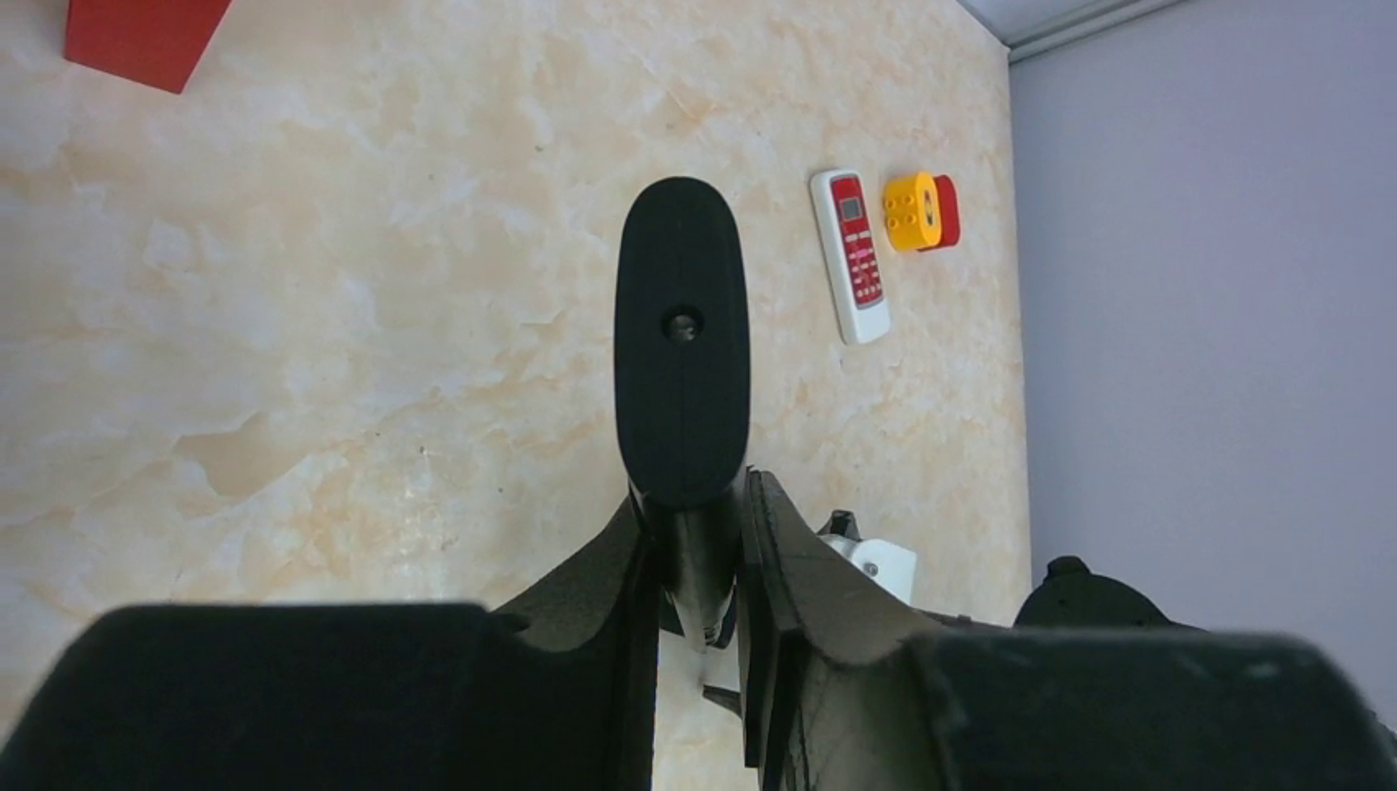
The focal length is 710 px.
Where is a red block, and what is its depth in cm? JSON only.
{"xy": [137, 40], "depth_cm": 22.3}
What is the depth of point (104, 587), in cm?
23.5
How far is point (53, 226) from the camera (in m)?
0.23
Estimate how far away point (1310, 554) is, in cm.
68.5
